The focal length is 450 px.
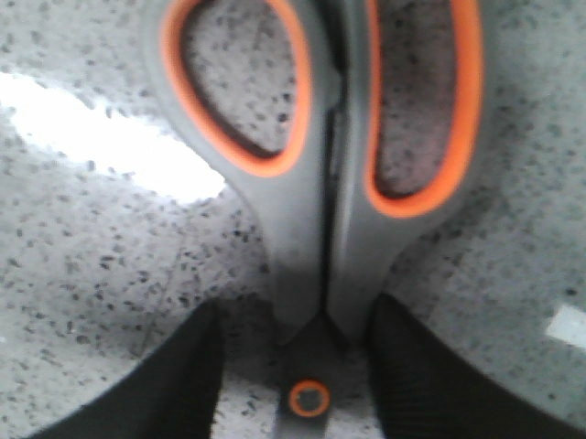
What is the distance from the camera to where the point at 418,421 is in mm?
88

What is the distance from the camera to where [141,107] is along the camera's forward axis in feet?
0.32

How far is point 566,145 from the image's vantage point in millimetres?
107

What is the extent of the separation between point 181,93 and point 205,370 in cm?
6.2

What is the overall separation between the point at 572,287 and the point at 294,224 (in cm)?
7.6

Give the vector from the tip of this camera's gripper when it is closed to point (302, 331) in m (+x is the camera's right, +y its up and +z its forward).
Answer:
(0.001, 0.002, -0.009)

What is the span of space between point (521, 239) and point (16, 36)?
12.2 cm

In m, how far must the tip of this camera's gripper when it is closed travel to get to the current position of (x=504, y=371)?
0.06

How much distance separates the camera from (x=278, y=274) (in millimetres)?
101

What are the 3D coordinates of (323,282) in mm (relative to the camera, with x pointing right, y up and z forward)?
(6, -17, 104)

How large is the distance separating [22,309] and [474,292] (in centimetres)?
11.0

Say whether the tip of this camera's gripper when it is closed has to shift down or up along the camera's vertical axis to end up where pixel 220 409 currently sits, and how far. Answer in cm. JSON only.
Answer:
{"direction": "down", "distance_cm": 2.0}

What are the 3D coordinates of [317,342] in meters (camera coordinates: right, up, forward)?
(0.005, -0.033, 0.110)

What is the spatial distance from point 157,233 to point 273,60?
4.7cm

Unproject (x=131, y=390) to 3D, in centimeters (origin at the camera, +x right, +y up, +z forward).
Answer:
(-2.7, -3.0, 7.5)

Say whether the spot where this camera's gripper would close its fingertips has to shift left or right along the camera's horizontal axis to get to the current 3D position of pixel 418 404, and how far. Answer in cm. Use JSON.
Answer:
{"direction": "right", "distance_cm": 2.3}

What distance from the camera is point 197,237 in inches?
4.14

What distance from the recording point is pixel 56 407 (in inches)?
4.47

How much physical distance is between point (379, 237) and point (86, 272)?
0.224 feet

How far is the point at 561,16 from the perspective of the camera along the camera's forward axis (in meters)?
0.10

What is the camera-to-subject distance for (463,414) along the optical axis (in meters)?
0.07

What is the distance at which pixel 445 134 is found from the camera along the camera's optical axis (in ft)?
0.34
